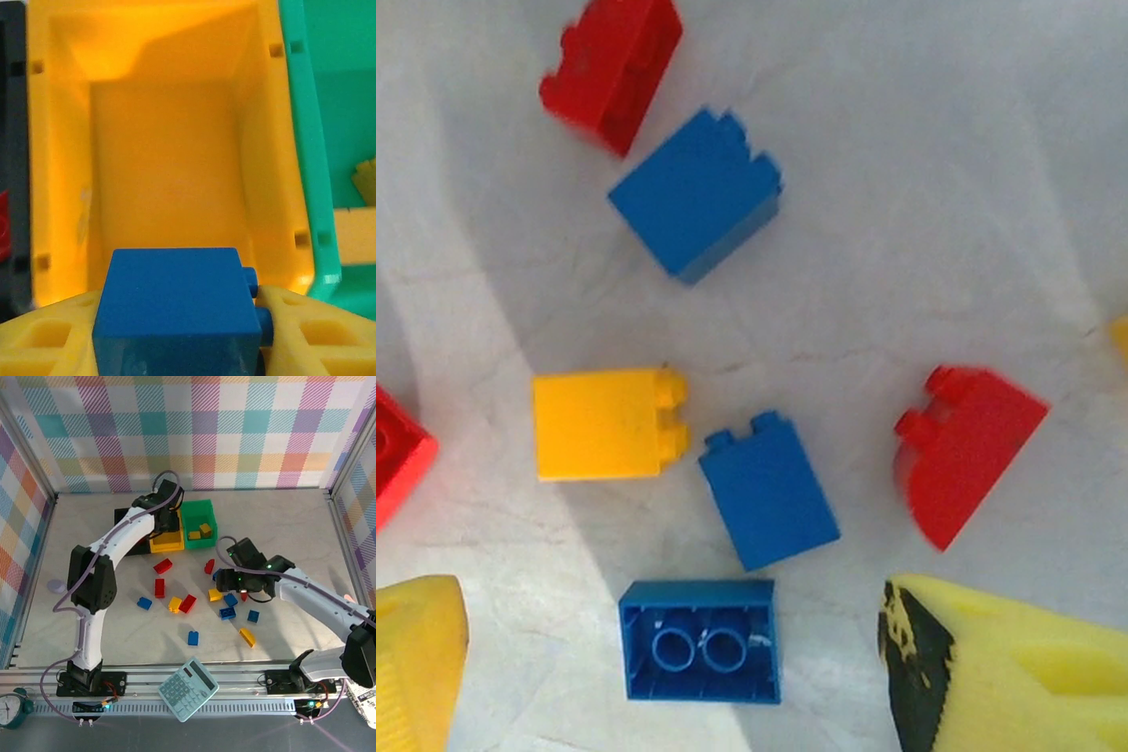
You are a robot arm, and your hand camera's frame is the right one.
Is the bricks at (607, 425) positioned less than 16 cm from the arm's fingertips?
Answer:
Yes.
